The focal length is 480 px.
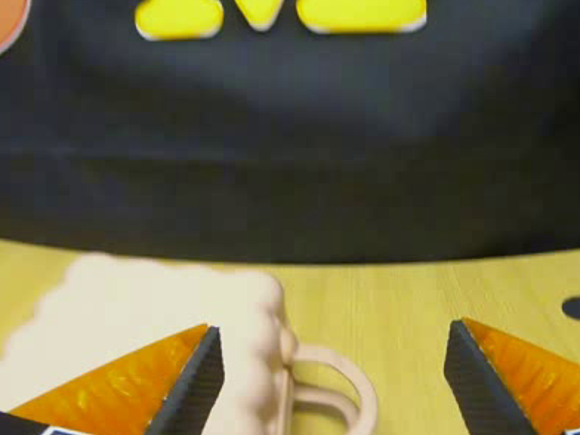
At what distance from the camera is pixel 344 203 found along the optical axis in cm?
57.6

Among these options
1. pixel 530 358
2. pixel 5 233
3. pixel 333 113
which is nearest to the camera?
pixel 530 358

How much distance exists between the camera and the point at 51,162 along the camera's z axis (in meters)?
0.593

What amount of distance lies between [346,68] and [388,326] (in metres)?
0.335

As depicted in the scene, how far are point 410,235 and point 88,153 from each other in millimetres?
440

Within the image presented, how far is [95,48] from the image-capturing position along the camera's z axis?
1.664 ft

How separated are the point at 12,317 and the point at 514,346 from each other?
0.589 m

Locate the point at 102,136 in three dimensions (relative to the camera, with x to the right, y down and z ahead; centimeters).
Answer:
(-24.3, -10.7, 56.2)

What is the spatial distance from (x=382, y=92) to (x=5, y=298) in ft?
1.899

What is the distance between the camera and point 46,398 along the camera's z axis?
9.9 cm

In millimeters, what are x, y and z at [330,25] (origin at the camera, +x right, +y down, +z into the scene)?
(42, -234, 465)

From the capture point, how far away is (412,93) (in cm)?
49.2

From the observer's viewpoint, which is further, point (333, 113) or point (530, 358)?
point (333, 113)

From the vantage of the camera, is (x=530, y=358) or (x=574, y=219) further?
(x=574, y=219)

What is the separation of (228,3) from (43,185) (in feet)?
1.292

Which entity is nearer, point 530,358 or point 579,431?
point 579,431

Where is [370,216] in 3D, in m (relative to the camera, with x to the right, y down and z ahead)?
(0.101, 0.000, 0.584)

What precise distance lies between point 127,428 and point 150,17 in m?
0.514

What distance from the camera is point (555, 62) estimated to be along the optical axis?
44.8 cm

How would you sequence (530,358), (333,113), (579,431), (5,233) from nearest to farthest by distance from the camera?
(579,431)
(530,358)
(333,113)
(5,233)

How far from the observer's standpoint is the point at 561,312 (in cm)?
48.8

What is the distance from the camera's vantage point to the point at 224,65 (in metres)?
0.500

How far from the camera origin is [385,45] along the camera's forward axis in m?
0.469
